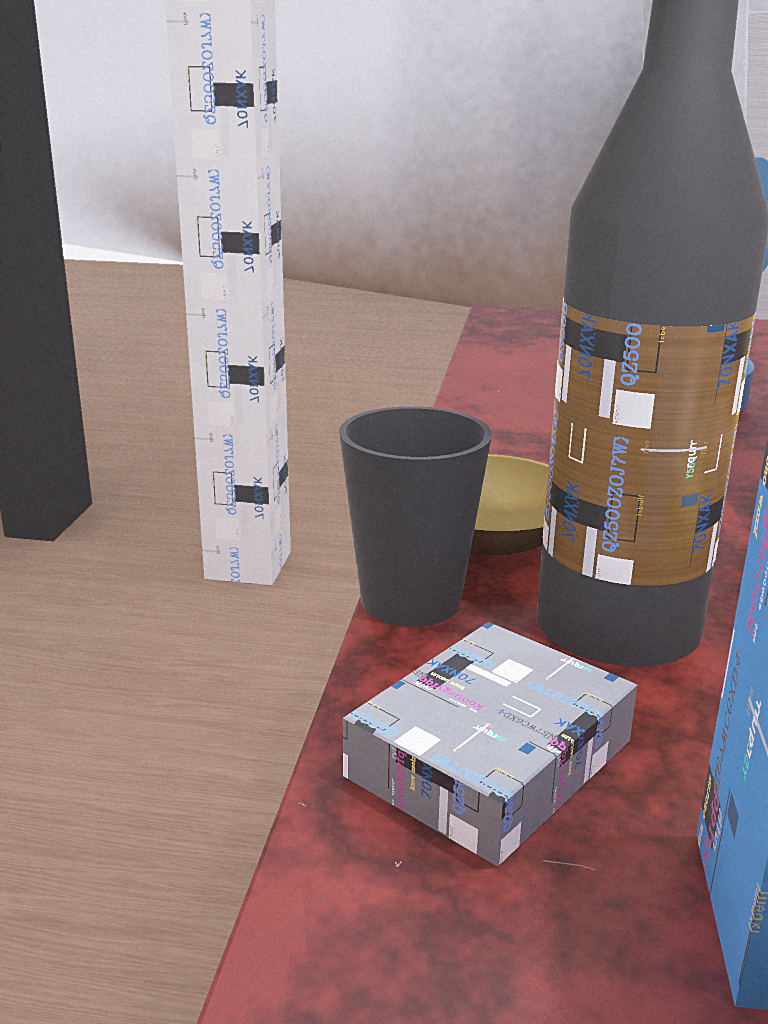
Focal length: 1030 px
Prompt: What is the distance between the camera and the box seen at (488,738)? Round it. Tell me briefly.
Response: 0.36 meters, roughly.

Prompt: How far is the cup seen at (413,508) from where the picture was taken? Round it. Tell me briefly.
Response: Roughly 0.44 meters from the viewpoint.

Prompt: Range to the spot at pixel (83,93)? Round it. Tell me briefly.
Response: About 4.94 meters from the camera.

Prompt: Is it the case that the spot at pixel (377,686) is closer to the camera than the spot at pixel (729,820)? Answer yes or no.
Response: no

Prompt: Is the distance from the camera to the spot at pixel (306,224) smaller than the distance from the camera to the spot at pixel (576,695)? Answer yes or no.
Response: no

